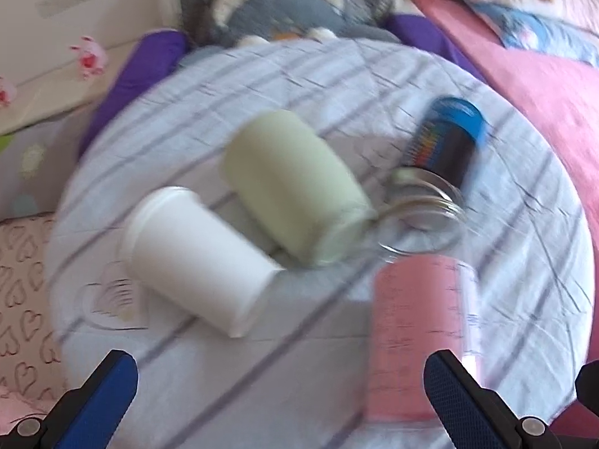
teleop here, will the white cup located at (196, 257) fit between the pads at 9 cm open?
yep

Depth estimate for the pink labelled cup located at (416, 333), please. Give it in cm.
15.9 cm

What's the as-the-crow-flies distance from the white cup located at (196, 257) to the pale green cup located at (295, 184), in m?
0.076 m

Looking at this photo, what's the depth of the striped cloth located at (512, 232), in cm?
24.2 cm

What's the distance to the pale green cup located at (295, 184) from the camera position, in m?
0.215 m

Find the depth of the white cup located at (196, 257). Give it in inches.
7.9 in

